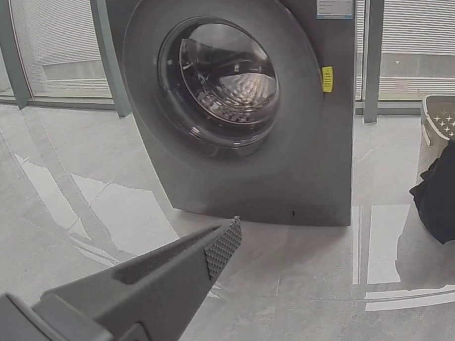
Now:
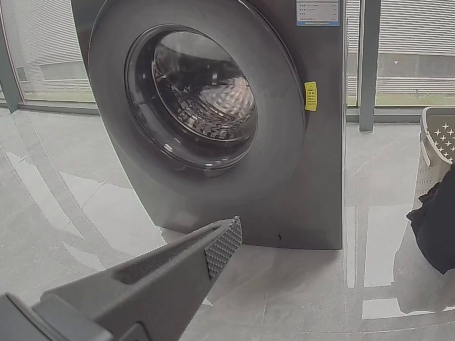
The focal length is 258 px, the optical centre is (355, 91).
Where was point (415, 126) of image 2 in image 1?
[416, 117]
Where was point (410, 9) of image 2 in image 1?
[412, 9]
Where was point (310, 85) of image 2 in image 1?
[326, 70]
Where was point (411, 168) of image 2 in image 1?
[413, 155]
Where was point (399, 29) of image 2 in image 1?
[401, 29]
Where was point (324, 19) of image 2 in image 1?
[340, 13]
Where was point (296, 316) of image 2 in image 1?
[309, 286]
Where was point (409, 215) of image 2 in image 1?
[412, 190]
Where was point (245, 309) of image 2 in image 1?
[261, 281]
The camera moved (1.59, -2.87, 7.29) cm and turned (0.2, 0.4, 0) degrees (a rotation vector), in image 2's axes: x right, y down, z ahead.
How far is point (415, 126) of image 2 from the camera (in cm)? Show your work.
In image 1: (416, 117)
Lens distortion: small
Corrected for the turn = (416, 117) rotated by (-0.2, -0.4, 0) degrees = (414, 118)
Shift in y = 118 − 126 = -8 px, too small to triangulate
Depth ≈ 126.0 cm
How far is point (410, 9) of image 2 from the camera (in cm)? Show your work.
In image 1: (412, 9)
Lens distortion: small
Corrected for the turn = (412, 9) rotated by (-0.2, -0.4, 0) degrees = (410, 10)
Shift in y = 10 − 9 = 1 px, too small to triangulate
Depth ≈ 114.6 cm
